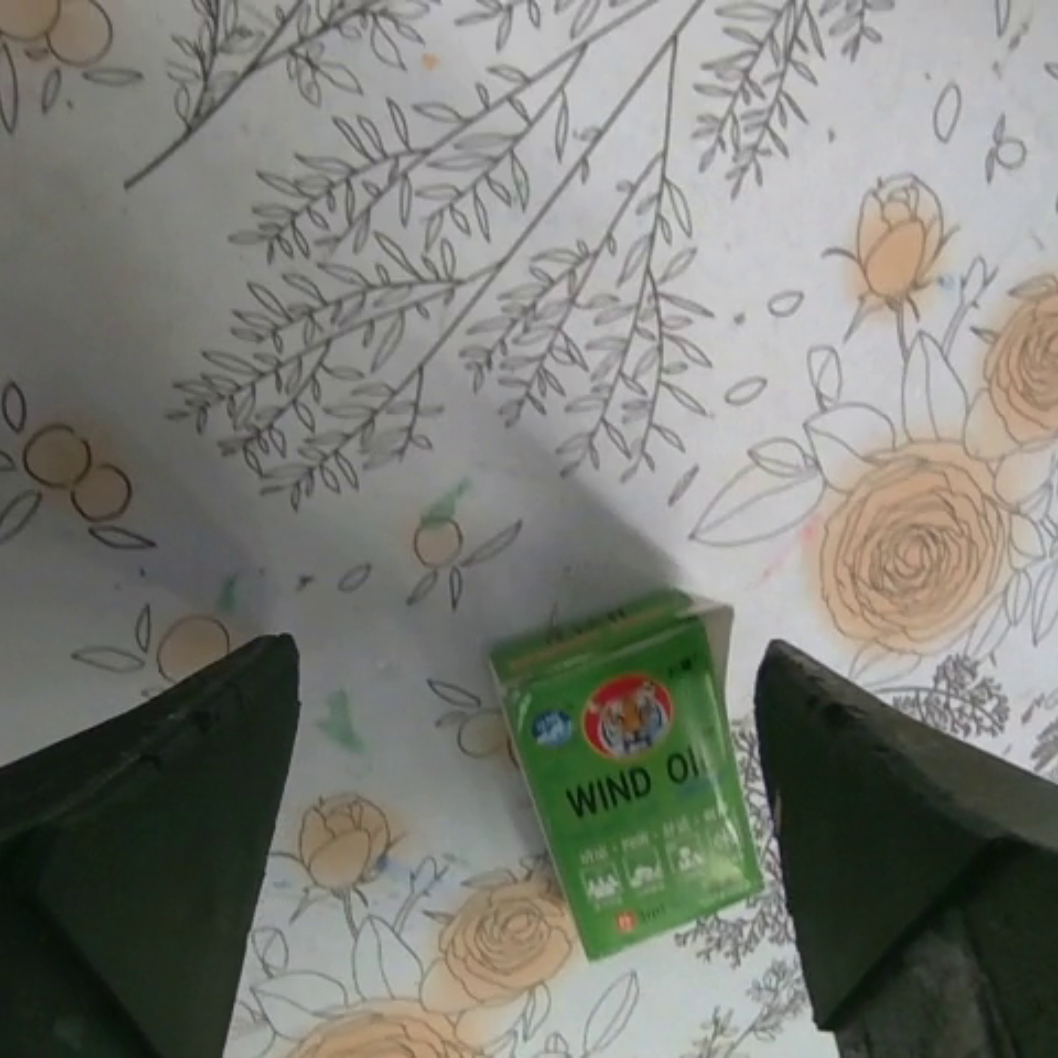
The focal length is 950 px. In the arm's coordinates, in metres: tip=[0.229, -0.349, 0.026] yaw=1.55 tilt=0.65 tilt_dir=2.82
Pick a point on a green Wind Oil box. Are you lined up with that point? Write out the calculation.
Green Wind Oil box: at (609, 682)
Going straight down, the gripper lands at: (509, 640)
Error right in the picture ≈ 0.014 m
Error up in the picture ≈ -0.005 m
Picture right, in the arm's axes = (cos(yaw), sin(yaw)) = (cos(1.55), sin(1.55)) = (0.021, 1.000)
Picture up, in the arm's axes = (-sin(yaw), cos(yaw)) = (-1.000, 0.021)
Move = error right × picture right + error up × picture up = 0.014 × (0.021, 1.000) + (-0.005) × (-1.000, 0.021) = (0.005, 0.014) m
Target = tip + move = (0.229, -0.349) + (0.005, 0.014) = (0.234, -0.335) m
Length of the move = √(0.005² + 0.014²) = 0.015 m
Lined up (within 0.02 m)? 0.015 < 0.02, so yes
